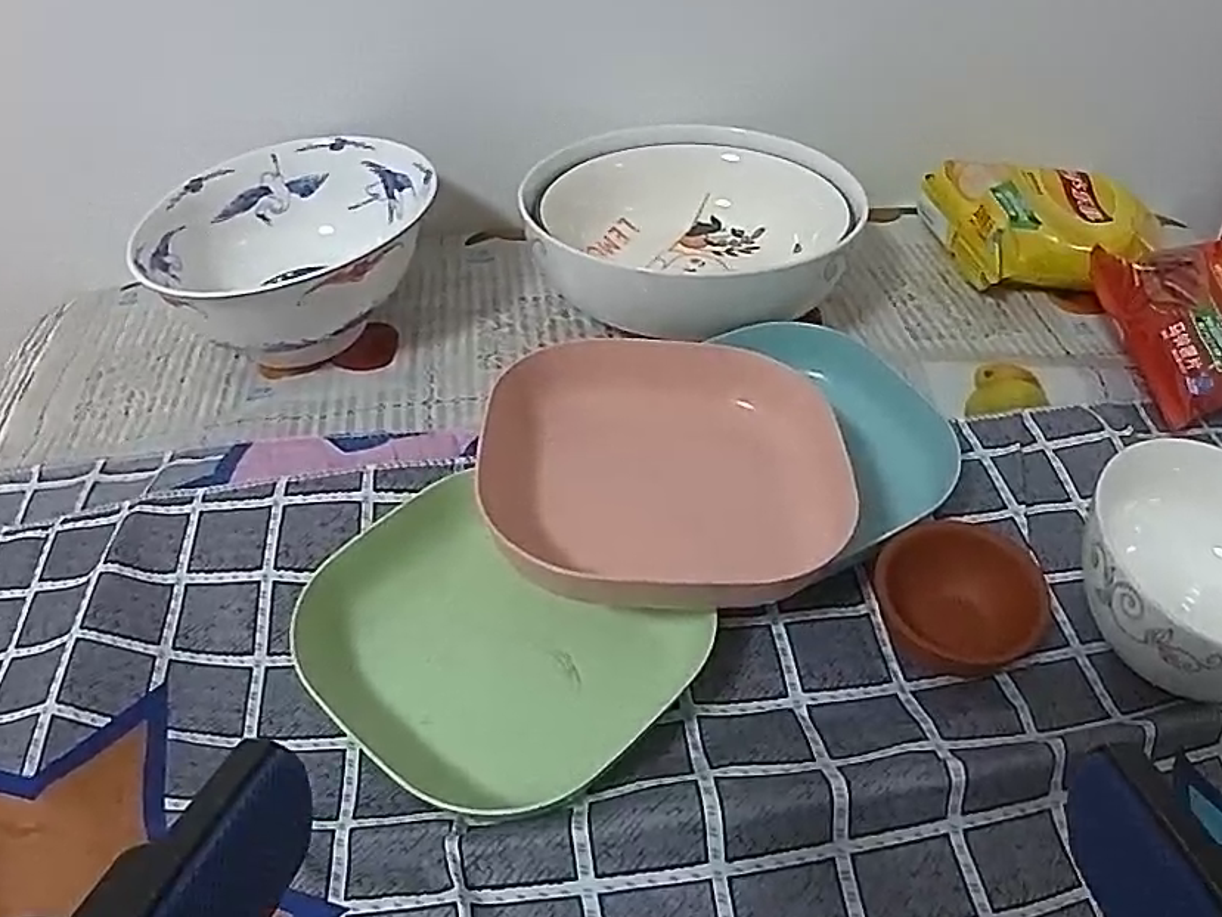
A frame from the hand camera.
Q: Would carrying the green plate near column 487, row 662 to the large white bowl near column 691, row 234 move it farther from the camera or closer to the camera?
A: farther
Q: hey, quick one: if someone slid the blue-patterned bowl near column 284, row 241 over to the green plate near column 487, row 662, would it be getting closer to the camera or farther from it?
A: closer
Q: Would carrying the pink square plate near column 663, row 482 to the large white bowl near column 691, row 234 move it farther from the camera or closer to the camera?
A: farther
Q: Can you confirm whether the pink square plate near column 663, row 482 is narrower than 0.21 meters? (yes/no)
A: yes
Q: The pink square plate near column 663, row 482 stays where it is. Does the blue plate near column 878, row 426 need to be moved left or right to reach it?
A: left
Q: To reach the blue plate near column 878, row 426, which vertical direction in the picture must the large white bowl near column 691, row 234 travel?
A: down
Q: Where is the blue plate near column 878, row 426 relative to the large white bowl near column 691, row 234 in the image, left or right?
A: right
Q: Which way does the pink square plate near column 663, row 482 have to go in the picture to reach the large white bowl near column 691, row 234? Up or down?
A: up
